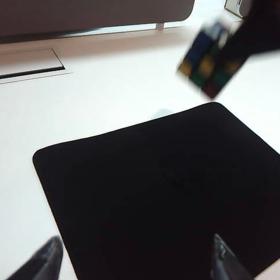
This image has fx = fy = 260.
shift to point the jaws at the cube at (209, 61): 5.9 cm to the right and 1.4 cm up
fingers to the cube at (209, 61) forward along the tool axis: 23.2 cm
